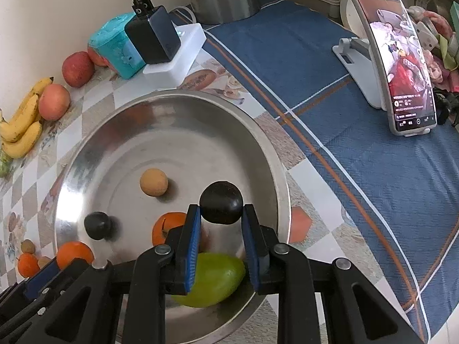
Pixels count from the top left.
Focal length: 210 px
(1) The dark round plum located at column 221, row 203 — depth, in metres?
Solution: 0.117
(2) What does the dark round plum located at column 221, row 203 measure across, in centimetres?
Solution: 2.6
